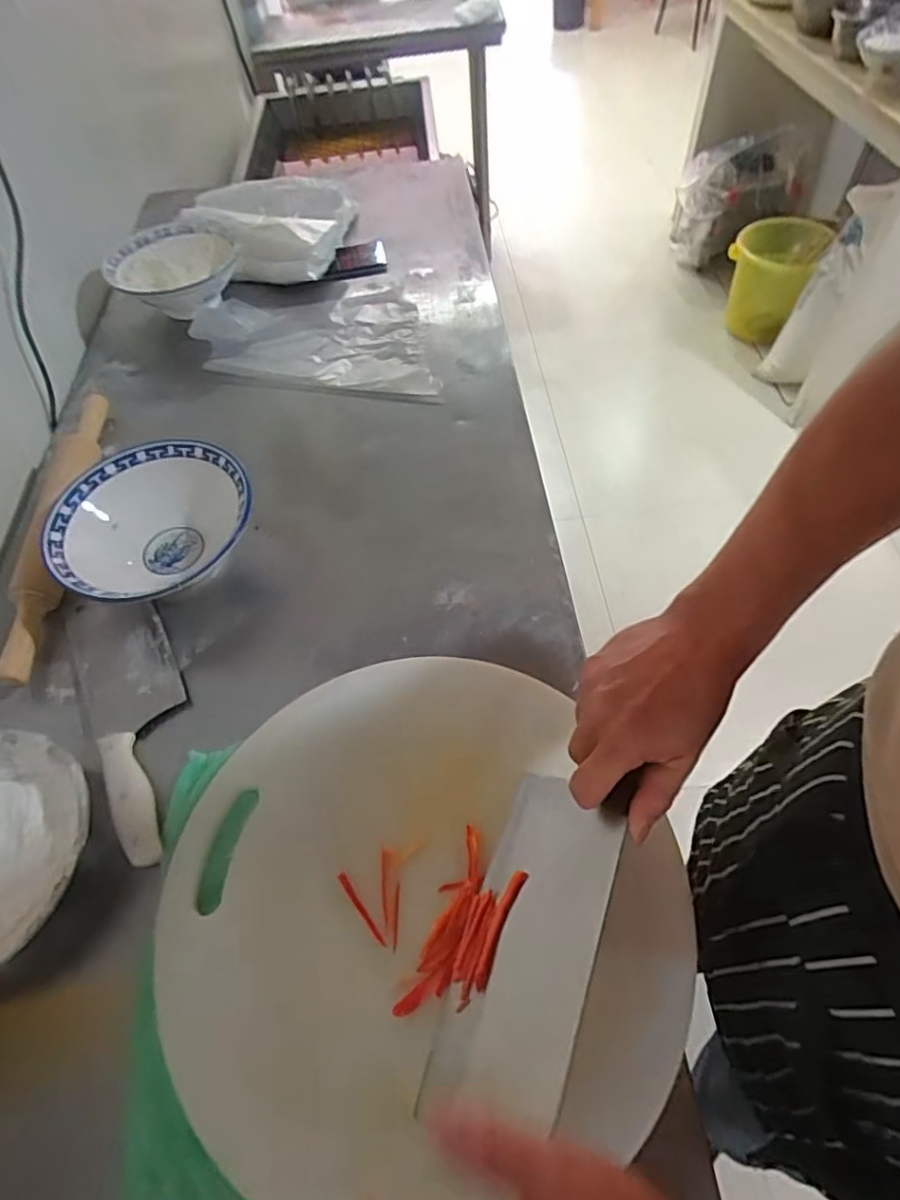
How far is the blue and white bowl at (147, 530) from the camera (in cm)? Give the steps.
Edges: (46, 521), (248, 521)
Physical size ≈ 20.4 cm
Size in pixels = 248 - 46 = 202 px
Focal length ≈ 600 px
Distance = focal length × physical size / size in pixels = 600 × 20.4 / 202 = 60.6 cm
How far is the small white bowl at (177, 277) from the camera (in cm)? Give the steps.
Edges: (118, 249), (220, 298)
Physical size ≈ 16.6 cm
Size in pixels = √((220 - 118)² + (298 - 249)²) = 113 px
Distance = focal length × physical size / size in pixels = 600 × 16.6 / 113 = 88.1 cm
